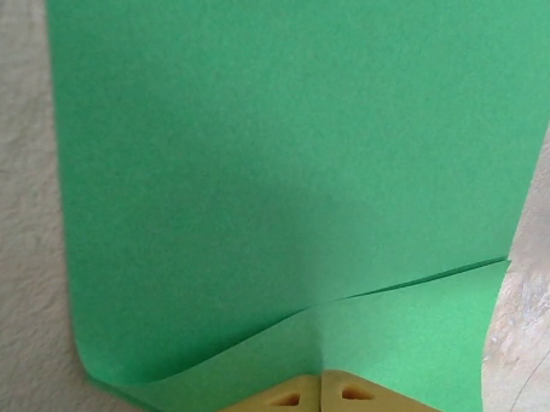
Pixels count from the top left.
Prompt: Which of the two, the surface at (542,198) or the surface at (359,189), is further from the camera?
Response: The surface at (542,198) is the more distant one.

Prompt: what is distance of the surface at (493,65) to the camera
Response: The camera is 9.0 cm from the surface at (493,65).

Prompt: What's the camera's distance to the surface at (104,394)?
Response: It's roughly 6.7 cm from the lens.

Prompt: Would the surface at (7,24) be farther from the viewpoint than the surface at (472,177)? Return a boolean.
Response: false

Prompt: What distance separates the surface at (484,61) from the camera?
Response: Looks like 8.7 cm.

